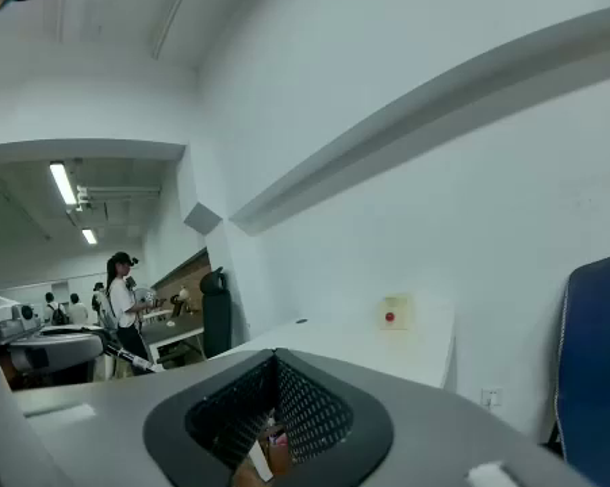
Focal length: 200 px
Need depth of point (x=154, y=107) from the camera. Measure in cm.
117.1 centimeters
Need depth of point (x=424, y=276) from the camera. Measure in cm.
70.6 centimeters
Need depth of point (x=313, y=246) from the camera. Measure in cm.
104.4 centimeters
Need depth of point (x=122, y=211) from the camera. Measure in cm.
328.5 centimeters
Need depth of point (x=254, y=237) from the camera. Measure in cm.
136.5 centimeters
